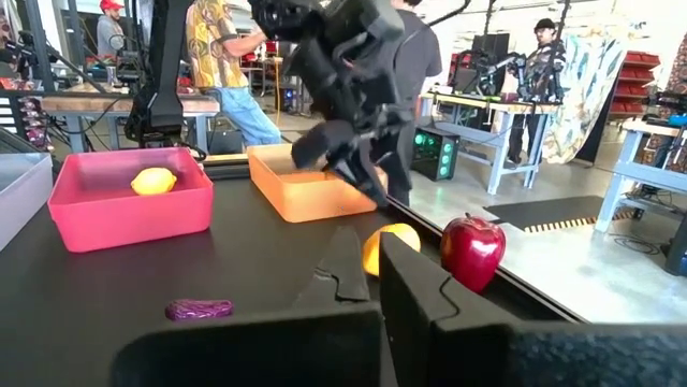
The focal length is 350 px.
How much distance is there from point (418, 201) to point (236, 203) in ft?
8.656

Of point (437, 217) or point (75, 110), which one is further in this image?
point (437, 217)

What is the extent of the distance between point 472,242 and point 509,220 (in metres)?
2.716

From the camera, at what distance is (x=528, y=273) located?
2078 millimetres

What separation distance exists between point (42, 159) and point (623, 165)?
3343 mm

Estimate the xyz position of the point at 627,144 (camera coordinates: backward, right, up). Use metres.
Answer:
(-2.601, 2.153, 0.358)

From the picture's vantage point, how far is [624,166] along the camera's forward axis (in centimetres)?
261.6

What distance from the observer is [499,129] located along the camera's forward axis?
3.531 metres

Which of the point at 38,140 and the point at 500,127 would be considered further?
the point at 500,127

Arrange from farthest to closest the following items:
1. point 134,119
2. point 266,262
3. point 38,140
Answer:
1. point 38,140
2. point 134,119
3. point 266,262

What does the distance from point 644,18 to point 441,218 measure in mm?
3423

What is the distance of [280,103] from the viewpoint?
5.047 m

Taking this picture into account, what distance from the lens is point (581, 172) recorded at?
4.245 m

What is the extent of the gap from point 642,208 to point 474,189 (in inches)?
51.27

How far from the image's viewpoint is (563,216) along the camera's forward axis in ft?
9.748

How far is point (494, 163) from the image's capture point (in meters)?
3.483

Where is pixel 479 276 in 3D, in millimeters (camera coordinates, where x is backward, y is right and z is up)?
(-393, 155, -95)

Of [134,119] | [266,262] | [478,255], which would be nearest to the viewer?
[478,255]

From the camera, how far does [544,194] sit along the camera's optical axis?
3.478 metres

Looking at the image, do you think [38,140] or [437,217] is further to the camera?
[437,217]

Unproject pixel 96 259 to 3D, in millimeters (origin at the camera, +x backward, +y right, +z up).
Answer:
(-413, -293, -80)

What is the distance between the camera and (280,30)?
1.375ft

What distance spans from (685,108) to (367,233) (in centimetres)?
344.3
